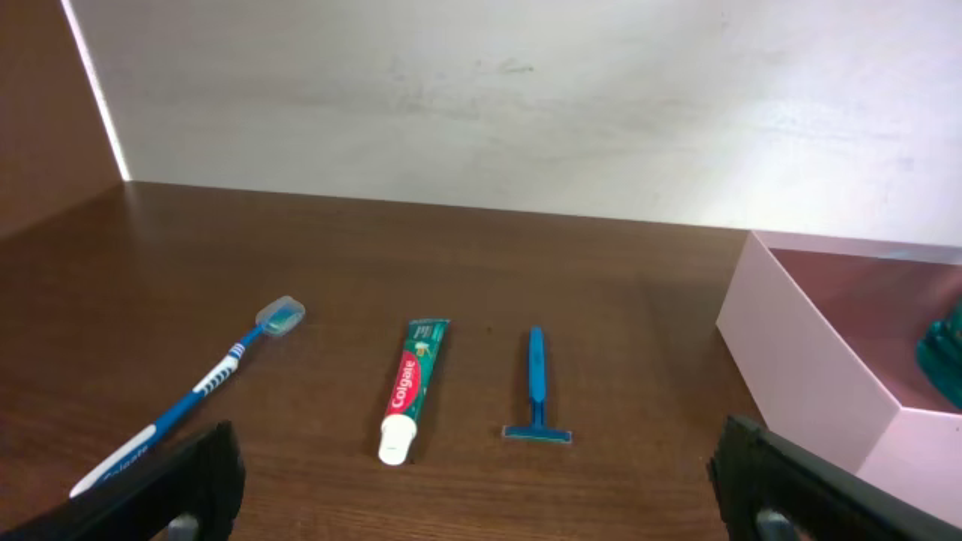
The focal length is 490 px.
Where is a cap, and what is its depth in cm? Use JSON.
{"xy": [399, 429], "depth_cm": 28.6}
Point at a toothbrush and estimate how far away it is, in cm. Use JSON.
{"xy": [281, 314], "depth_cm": 39.1}
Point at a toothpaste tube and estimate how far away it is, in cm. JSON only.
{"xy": [426, 329], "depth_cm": 38.0}
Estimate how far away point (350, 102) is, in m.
0.577
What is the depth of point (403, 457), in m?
0.282
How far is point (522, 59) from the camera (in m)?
0.535
